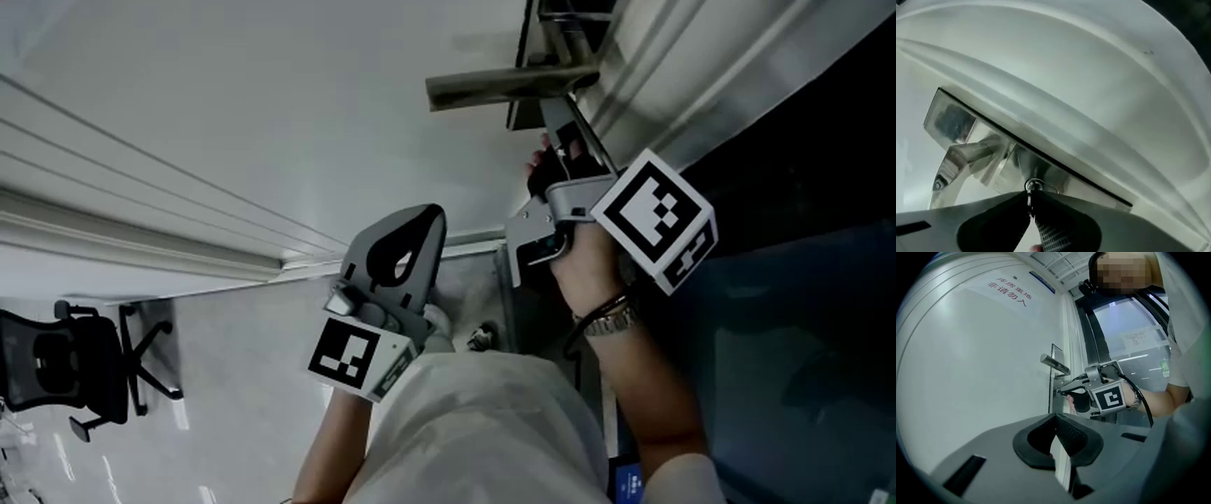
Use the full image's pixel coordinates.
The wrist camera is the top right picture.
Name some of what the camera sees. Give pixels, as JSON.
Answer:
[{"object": "key", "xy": [1029, 196]}]

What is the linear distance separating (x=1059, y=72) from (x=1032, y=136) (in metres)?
0.069

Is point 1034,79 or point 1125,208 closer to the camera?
point 1034,79

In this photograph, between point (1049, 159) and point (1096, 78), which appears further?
point (1049, 159)

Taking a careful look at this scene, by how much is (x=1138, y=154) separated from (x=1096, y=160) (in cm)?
4.3

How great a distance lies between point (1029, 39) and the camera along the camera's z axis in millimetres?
89

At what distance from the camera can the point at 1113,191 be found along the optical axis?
0.122 meters

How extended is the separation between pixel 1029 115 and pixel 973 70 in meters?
0.079

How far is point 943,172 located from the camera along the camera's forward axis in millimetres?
57

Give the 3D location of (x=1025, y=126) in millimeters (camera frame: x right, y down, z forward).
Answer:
(-31, 0, 123)

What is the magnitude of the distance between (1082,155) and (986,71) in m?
0.125

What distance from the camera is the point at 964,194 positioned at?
4.57 inches

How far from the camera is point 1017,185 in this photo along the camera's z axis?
0.380 ft

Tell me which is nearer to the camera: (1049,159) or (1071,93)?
(1071,93)

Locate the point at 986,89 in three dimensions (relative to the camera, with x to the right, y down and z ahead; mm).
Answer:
(-64, -37, 97)

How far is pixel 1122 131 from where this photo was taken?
0.098 m

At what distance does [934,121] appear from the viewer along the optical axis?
0.114 meters

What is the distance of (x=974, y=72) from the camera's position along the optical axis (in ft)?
0.317
